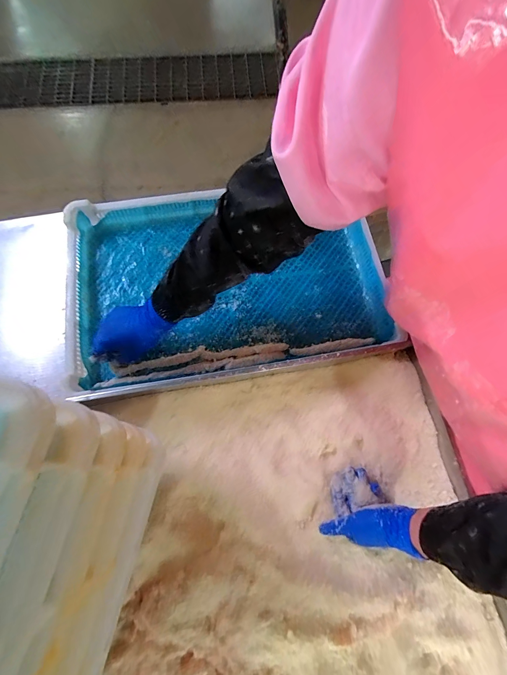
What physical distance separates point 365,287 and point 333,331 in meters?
0.109

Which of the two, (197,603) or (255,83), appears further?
(255,83)

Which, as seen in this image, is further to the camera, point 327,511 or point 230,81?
point 230,81

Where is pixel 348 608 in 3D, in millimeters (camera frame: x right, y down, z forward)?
(133, 381, 439)

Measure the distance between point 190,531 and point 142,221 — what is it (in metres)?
0.573

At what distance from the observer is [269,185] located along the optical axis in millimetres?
318

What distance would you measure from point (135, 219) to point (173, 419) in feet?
1.344

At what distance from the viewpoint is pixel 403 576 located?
453 mm

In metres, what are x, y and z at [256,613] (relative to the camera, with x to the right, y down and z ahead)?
(0.004, 0.377, 0.425)

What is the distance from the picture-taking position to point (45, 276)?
24.86 inches

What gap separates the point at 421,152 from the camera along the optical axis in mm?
218

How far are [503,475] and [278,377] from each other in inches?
12.48

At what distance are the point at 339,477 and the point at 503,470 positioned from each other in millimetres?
219

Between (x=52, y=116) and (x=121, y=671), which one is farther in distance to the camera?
(x=52, y=116)

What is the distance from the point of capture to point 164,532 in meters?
0.458

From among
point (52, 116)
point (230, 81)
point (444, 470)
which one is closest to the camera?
point (444, 470)

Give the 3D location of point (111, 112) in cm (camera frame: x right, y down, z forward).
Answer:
(-81.6, -129.4, 179.1)

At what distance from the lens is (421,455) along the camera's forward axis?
1.612 ft

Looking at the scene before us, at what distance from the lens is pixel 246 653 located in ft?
1.352

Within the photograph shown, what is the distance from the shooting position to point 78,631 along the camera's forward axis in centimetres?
27.2

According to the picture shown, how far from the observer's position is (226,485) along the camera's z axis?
0.495 m

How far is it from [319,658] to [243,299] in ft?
1.784

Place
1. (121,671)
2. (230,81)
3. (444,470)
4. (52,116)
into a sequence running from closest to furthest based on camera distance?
(121,671), (444,470), (52,116), (230,81)
